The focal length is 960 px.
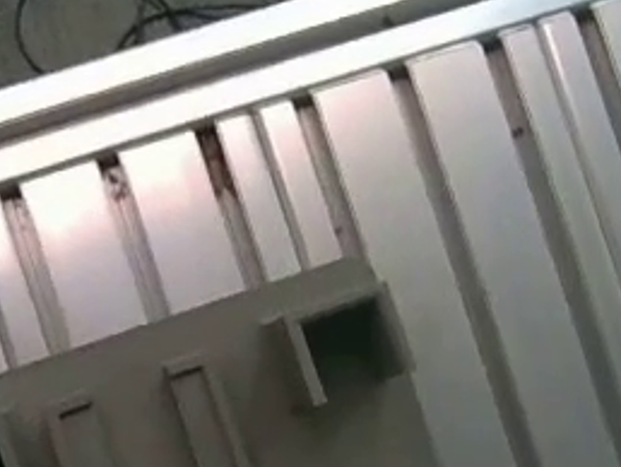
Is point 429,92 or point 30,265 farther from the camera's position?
point 429,92

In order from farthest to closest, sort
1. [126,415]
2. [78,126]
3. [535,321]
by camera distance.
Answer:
[535,321] → [78,126] → [126,415]

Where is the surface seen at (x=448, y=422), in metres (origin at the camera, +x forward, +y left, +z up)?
(0.377, -0.053, -0.073)

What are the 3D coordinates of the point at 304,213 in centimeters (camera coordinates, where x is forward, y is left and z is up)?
(38.0, 0.3, 0.7)

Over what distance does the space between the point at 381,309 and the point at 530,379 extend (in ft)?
0.285

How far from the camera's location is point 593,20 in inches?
16.66

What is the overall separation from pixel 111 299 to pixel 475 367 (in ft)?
0.469

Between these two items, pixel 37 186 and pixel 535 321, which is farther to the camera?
pixel 535 321

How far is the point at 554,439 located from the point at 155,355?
16.0cm

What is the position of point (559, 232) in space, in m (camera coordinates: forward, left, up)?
(0.404, -0.097, -0.001)

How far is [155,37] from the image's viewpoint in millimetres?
1253

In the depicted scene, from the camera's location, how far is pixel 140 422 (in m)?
0.345

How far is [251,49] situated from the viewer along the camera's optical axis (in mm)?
387

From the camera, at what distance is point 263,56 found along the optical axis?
391mm

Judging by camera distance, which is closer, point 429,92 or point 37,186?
point 37,186

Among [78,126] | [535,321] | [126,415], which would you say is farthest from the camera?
[535,321]

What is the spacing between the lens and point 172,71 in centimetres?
37.9

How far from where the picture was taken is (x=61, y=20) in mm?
1232

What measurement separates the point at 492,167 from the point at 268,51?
0.099 metres

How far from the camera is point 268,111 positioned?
385mm

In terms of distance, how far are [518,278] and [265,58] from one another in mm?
131

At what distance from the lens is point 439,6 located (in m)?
0.410

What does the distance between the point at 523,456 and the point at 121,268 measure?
0.569 feet
